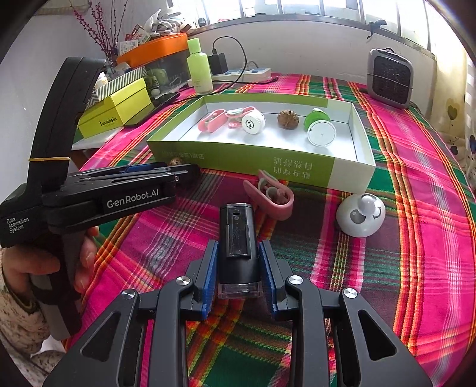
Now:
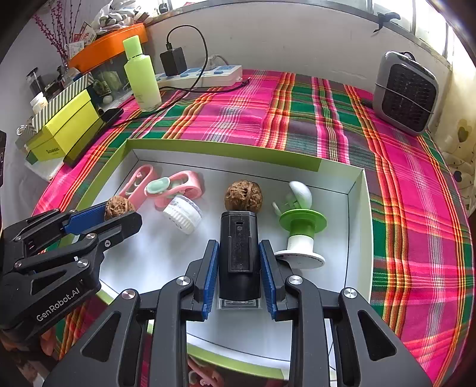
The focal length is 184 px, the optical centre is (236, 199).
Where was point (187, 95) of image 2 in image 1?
[233, 85]
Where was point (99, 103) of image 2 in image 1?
[149, 93]
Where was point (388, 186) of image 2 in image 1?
[376, 125]
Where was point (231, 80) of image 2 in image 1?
[264, 77]
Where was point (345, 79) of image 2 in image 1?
[349, 78]
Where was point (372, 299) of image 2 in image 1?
[378, 167]
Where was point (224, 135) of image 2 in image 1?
hidden
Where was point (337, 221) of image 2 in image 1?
[343, 132]
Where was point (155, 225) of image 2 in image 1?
[230, 135]
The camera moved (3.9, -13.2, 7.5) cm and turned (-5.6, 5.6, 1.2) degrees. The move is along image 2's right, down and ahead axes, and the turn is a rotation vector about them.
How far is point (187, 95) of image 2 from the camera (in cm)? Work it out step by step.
In image 1: (233, 85)
Lens distortion: too large to triangulate
Depth by eye ≈ 29.9 cm
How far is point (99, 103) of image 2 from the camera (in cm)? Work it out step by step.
In image 1: (149, 93)
Lens distortion: too large to triangulate
Depth by eye ≈ 39.6 cm
